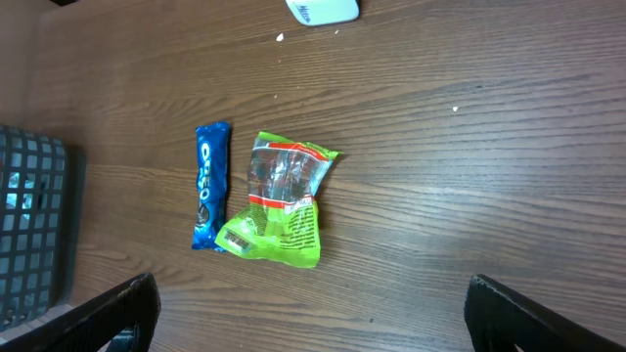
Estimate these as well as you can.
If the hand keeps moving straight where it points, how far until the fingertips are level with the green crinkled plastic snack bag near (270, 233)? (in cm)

25.5 cm

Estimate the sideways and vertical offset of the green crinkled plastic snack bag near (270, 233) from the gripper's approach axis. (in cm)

left by 5.1 cm; down by 15.8 cm

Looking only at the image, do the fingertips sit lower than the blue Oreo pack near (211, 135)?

yes

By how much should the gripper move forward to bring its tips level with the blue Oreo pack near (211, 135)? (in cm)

38.5 cm

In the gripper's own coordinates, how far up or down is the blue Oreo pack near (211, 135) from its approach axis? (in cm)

down by 7.3 cm

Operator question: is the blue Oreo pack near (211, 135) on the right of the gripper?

no

